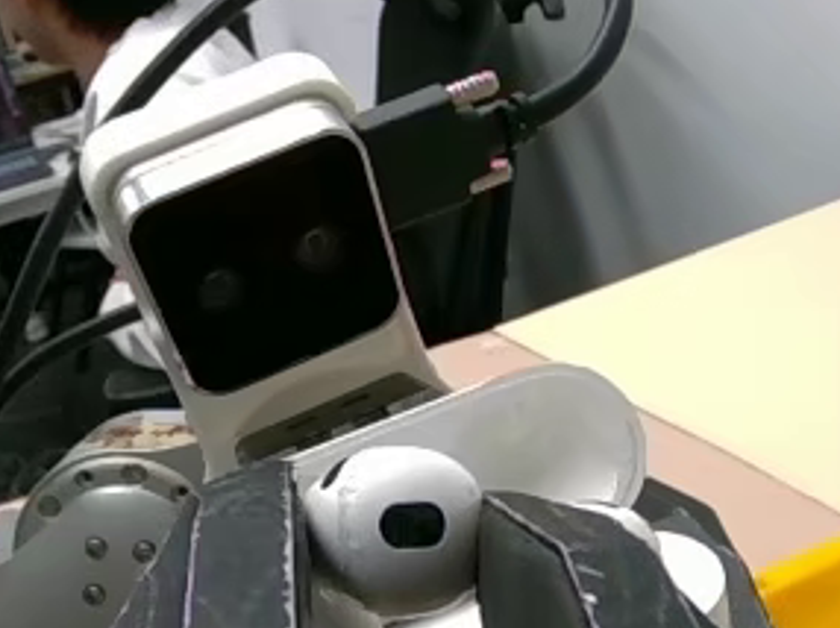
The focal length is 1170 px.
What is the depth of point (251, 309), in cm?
18.9
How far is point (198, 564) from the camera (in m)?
0.076
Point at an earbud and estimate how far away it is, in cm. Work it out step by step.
Pixel: (395, 509)
Opposite edges: (392, 447), (392, 617)
Size in the image = 617 - 447 = 170 px
True size: about 1.5 cm
Distance = focal length * true size / size in the image = 1170 * 1.5 / 170 = 10.3 cm
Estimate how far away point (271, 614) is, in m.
0.071
